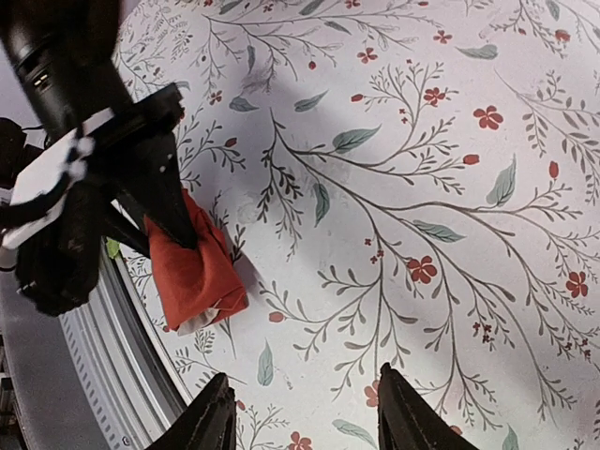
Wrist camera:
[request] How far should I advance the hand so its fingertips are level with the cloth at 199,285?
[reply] About 8.9 centimeters.
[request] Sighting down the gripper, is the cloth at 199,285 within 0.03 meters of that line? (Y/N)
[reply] N.
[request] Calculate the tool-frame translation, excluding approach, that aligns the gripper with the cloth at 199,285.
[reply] 6.3 centimeters left and 2.5 centimeters down.
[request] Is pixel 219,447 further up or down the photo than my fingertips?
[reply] Down.
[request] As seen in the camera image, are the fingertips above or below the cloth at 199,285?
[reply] Below.
